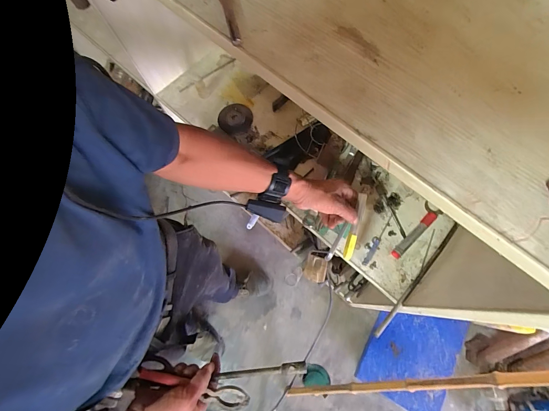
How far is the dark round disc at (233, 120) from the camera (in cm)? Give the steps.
Edge pixels: (217, 120), (253, 120)
True span across the view: about 9.5 cm
Apparent span = 253 - 217 = 36 px
Focal length: about 300 px
Depth = focal length * true span / apparent span = 300 * 9.5 / 36 = 79.2 cm
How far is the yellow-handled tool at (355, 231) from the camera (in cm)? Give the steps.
Edge pixels: (365, 193), (346, 261)
True span across the view: about 13.8 cm
Apparent span = sqrt((365 - 346)^2 + (261 - 193)^2) = 71 px
Depth = focal length * true span / apparent span = 300 * 13.8 / 71 = 58.3 cm
